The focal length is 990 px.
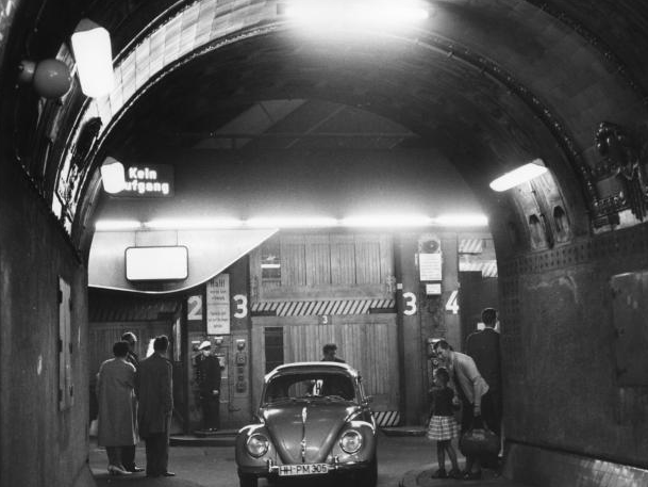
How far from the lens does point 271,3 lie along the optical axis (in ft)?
32.3

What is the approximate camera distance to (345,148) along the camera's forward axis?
66.4 feet

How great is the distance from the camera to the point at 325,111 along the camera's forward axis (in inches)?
897

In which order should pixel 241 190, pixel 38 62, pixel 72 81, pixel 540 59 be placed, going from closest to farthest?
pixel 38 62 < pixel 72 81 < pixel 540 59 < pixel 241 190

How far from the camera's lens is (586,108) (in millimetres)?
10043

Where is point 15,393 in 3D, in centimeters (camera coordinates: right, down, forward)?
(-178, 87, 576)

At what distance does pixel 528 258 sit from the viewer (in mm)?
12336

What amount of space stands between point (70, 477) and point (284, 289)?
13.2 metres

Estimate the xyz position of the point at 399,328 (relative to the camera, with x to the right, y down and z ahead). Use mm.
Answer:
(1743, 1964, 22902)

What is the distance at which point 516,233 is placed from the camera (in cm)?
1261

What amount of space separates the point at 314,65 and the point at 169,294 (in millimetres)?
11030

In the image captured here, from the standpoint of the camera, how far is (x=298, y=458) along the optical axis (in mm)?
11858

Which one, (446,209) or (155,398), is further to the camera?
(446,209)

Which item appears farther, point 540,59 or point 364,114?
point 364,114

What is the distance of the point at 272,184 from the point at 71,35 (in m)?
12.9

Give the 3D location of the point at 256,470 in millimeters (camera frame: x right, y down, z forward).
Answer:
(-806, 2725, 11941)

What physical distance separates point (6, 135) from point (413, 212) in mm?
15232

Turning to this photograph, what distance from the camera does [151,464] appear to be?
14357 mm

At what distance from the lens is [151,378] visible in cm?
1448

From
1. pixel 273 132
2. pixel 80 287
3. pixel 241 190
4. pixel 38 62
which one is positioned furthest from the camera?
pixel 273 132

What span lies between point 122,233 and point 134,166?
632 cm

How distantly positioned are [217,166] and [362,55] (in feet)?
24.9

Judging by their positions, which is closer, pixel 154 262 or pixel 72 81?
pixel 72 81
